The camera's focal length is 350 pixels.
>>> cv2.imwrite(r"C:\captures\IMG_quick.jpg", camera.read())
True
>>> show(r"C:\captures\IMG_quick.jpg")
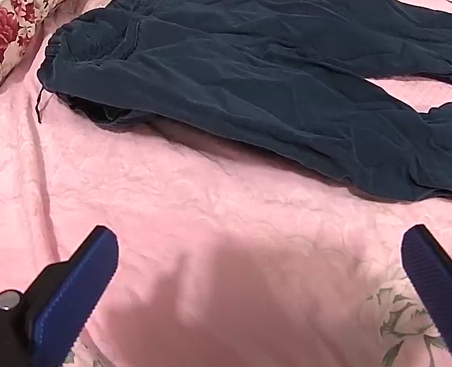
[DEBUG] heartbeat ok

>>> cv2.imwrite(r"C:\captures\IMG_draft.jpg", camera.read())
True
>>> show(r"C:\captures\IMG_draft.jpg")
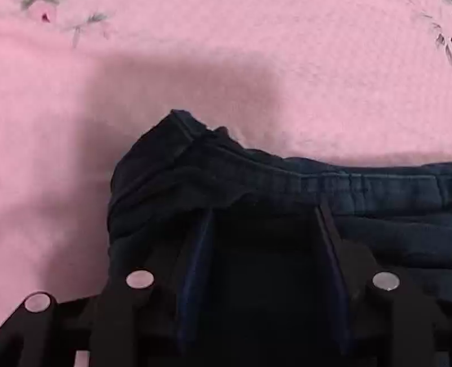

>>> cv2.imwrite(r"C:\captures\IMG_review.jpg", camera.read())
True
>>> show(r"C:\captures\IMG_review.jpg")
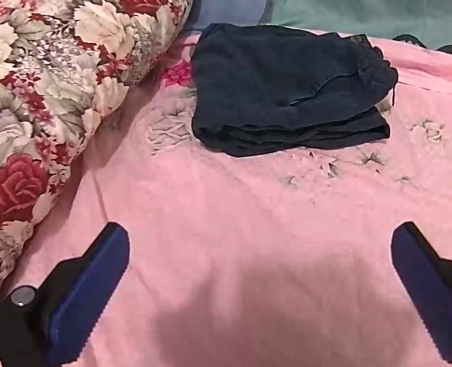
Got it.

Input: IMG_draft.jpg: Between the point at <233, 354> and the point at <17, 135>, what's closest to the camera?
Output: the point at <233, 354>
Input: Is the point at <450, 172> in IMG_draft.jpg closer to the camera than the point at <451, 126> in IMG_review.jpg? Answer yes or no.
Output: yes
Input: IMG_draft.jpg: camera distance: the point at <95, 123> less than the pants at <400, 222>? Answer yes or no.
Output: no
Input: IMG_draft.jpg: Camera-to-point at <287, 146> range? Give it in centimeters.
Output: 16.8 cm
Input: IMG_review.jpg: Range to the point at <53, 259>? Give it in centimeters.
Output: 27.8 cm
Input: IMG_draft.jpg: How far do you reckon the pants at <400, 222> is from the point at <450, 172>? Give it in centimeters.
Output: 3.6 cm
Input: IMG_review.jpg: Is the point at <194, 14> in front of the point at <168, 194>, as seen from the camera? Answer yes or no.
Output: no
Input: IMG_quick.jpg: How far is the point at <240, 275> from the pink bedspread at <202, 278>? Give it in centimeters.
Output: 2.3 cm
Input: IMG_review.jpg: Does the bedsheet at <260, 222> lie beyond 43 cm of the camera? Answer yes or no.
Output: no
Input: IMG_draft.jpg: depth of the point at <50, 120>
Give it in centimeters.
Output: 14.6 cm
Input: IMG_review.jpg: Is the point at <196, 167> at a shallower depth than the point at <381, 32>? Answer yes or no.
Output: yes
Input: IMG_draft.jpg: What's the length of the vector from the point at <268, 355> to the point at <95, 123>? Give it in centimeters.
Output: 12.2 cm
